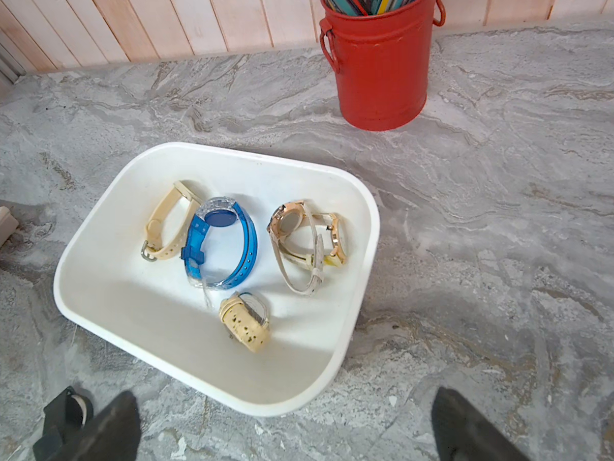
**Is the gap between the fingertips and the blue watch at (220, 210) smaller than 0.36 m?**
Yep

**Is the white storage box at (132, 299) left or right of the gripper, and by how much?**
0.149 m to the left

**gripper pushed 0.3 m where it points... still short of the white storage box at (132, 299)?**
Nope

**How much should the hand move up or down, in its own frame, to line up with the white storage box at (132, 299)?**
0.119 m down

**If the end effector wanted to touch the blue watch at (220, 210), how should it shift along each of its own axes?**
0.067 m to the left, 0.049 m down, 0.222 m forward

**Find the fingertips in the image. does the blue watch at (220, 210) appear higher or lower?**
Higher

